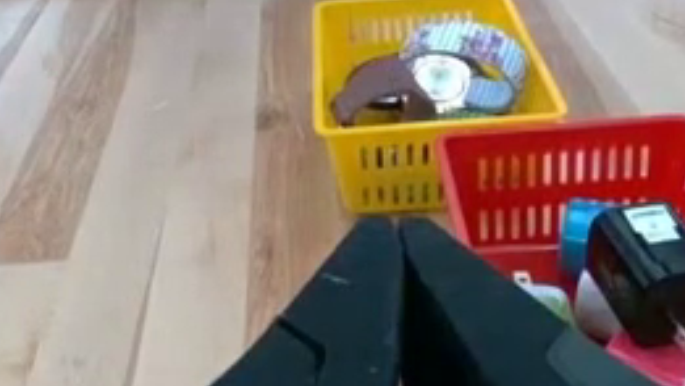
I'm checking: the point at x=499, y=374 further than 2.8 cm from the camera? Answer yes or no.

yes

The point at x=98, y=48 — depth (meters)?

0.599 m

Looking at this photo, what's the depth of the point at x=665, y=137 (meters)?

0.369 m

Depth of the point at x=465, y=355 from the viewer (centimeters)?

7.3 cm

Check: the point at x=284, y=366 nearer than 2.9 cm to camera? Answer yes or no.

no

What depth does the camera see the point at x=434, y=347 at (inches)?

3.3 in

